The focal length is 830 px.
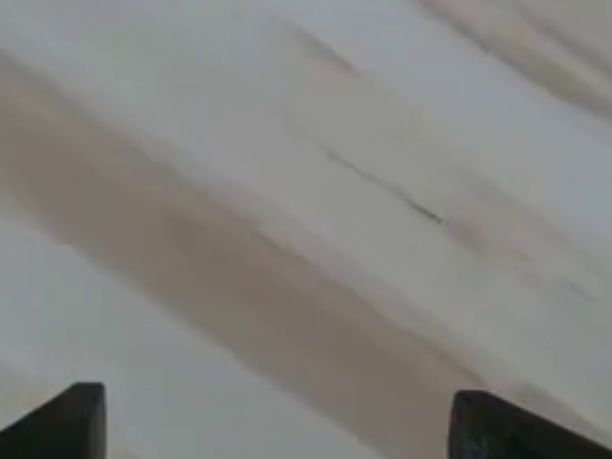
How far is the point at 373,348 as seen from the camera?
24.5 centimetres

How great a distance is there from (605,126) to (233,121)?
10.2cm

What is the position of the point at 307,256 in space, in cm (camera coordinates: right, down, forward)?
(0.0, 0.8, 24.2)

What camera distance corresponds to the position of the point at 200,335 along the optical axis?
24.4 cm

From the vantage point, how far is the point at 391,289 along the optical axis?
243 mm

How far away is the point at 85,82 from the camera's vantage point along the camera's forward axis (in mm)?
234

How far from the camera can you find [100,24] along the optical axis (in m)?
0.232

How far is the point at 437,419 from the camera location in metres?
0.249

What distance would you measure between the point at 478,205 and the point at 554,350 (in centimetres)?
4.8

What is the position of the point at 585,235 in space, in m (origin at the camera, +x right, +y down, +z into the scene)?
(0.077, 0.002, 0.242)

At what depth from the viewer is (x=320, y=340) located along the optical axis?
245mm

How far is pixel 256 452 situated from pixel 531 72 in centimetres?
13.4

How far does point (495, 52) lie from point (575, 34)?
0.82 inches

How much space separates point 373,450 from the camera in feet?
0.819

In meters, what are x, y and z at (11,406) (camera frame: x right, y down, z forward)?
(-0.092, 0.055, 0.246)

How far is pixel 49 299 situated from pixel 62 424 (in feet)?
0.535

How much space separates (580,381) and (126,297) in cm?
13.4

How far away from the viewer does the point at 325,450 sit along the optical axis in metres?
0.249
